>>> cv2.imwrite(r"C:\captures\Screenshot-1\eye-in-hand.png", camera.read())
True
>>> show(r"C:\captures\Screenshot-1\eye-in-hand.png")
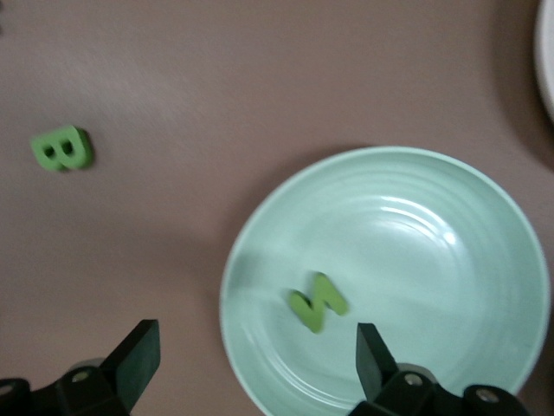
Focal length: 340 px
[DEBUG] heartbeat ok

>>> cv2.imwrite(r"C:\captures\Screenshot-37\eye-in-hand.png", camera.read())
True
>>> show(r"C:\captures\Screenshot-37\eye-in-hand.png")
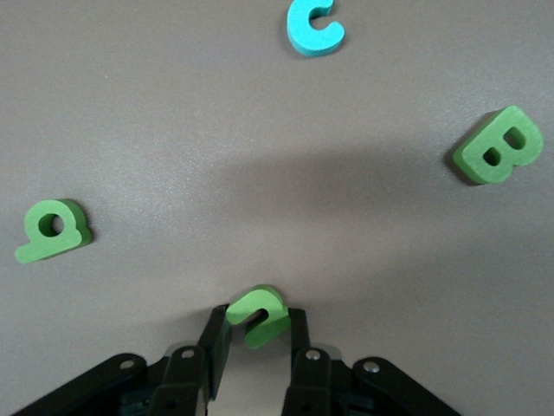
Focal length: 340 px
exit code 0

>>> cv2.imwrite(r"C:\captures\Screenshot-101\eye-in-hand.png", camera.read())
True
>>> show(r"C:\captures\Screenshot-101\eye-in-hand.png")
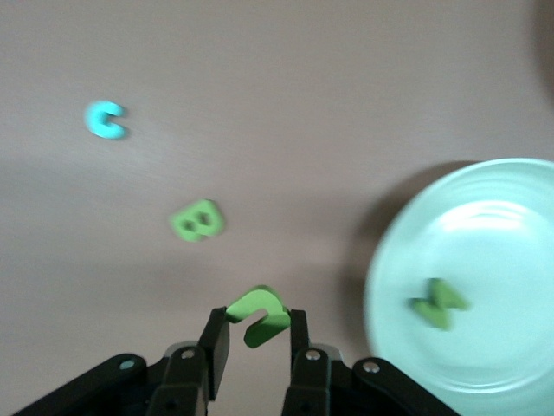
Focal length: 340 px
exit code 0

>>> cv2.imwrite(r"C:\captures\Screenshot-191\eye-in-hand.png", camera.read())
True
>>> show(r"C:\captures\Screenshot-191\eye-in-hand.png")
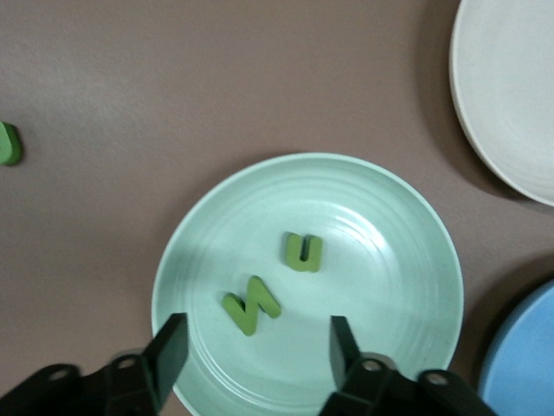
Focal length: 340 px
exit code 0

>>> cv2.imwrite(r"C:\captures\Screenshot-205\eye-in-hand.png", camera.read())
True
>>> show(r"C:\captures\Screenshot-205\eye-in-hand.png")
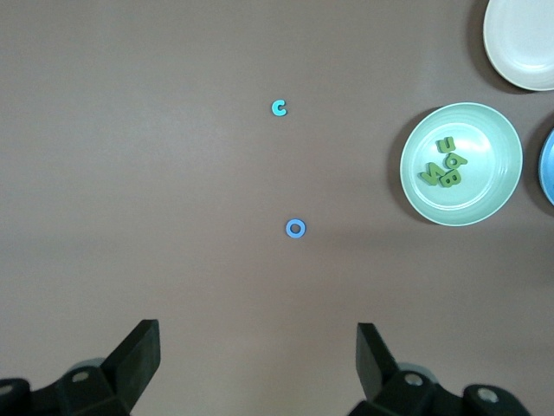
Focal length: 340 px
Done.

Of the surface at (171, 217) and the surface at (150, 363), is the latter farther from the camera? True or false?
False.
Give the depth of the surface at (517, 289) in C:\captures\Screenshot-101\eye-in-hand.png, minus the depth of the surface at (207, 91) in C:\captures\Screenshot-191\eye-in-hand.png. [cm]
4.0
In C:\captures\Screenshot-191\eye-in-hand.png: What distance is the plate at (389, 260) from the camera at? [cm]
23.2
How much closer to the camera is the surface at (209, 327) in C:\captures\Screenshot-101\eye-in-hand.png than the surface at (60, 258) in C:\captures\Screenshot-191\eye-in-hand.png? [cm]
7.4
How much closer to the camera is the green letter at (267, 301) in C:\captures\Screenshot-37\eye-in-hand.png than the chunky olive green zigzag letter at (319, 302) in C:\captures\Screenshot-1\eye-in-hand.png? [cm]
6.7
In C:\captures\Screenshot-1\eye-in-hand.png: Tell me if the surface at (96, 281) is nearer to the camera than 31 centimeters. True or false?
True.
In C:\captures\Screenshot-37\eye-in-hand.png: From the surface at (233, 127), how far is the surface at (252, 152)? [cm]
1.4
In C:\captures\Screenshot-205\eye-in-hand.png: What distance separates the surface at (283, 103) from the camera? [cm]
54.3
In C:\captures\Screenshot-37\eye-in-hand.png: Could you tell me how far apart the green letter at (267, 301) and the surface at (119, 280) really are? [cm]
7.1
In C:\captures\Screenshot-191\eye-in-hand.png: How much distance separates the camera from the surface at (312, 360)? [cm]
23.4
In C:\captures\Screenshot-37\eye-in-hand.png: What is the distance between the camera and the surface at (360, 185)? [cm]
15.1
